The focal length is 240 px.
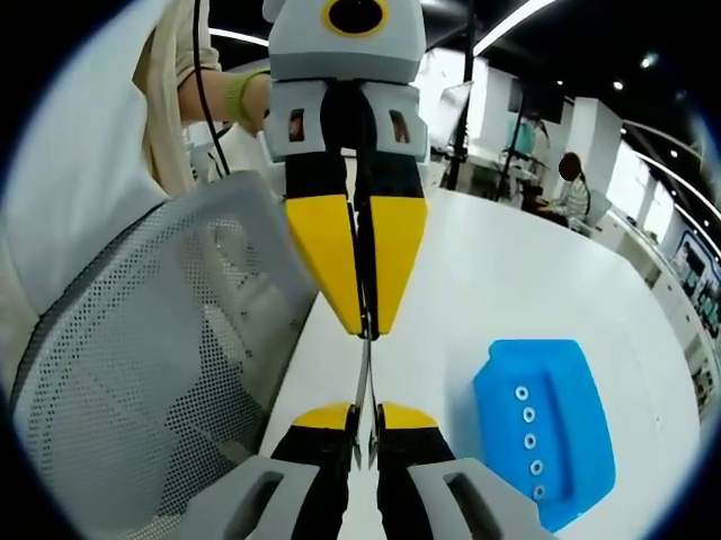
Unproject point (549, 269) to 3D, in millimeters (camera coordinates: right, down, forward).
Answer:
(360, -37, 358)

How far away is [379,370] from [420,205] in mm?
162

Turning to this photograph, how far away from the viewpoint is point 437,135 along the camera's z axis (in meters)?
0.646

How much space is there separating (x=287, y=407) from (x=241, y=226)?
168 mm

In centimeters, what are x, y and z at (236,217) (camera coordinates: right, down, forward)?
(-12.0, -6.6, 19.3)

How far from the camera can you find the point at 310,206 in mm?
71

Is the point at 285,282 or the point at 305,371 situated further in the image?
the point at 285,282

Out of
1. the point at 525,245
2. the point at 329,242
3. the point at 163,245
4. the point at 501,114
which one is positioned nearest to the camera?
the point at 329,242

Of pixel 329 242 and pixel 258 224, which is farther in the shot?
pixel 258 224

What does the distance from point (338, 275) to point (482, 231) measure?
0.456 meters

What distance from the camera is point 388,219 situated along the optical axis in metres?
0.077

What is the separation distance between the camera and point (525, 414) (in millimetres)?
162

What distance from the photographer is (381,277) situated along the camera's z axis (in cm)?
7.7

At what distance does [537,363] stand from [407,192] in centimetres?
21.9

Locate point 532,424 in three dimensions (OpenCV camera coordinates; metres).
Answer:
(0.158, 0.128, 0.153)

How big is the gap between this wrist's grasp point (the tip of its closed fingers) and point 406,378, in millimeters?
83

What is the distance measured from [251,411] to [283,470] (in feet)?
0.576

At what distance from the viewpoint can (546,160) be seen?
1.507 metres

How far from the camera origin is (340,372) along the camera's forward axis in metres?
0.199

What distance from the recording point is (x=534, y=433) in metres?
0.146

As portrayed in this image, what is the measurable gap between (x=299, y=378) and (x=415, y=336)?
0.120 m

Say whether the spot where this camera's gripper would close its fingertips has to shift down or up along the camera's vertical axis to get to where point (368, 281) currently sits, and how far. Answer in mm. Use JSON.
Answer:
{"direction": "up", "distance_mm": 64}

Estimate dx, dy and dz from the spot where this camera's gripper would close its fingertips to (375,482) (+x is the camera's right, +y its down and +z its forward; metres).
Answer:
(0.005, 0.079, 0.005)

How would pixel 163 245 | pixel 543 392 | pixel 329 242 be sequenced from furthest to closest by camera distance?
pixel 543 392, pixel 163 245, pixel 329 242

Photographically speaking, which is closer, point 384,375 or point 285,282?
point 384,375

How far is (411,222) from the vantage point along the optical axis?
0.078 meters

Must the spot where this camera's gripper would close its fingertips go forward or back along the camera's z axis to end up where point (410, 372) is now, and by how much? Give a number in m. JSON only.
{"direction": "forward", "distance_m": 0.078}
